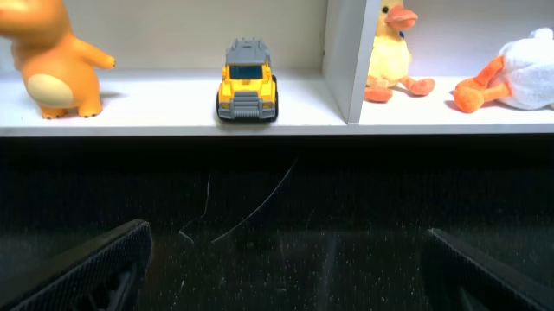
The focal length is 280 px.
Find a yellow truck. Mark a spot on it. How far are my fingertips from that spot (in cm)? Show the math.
Where the fingertips would meet: at (271, 259), depth ≈ 9.6 cm
Yellow truck: at (248, 79), depth ≈ 28.2 cm
Forward = object depth − fingertip depth = 28.2 − 9.6 = 18.6 cm
Right of the fingertips ≈ -2.2 cm
Down from the fingertips ≈ -11.3 cm
Straight-line distance = √(forward² + right² + down²) = √(18.6² + (-2.2)² + (-11.3)²) = 21.9 cm
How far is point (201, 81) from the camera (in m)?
0.41
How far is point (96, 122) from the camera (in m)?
0.30
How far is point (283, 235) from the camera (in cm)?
29.0
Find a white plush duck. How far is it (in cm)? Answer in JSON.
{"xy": [519, 70], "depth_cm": 29.7}
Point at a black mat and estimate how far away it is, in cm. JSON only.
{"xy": [286, 207], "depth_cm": 32.4}
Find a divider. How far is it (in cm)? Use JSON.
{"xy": [347, 60], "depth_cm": 29.0}
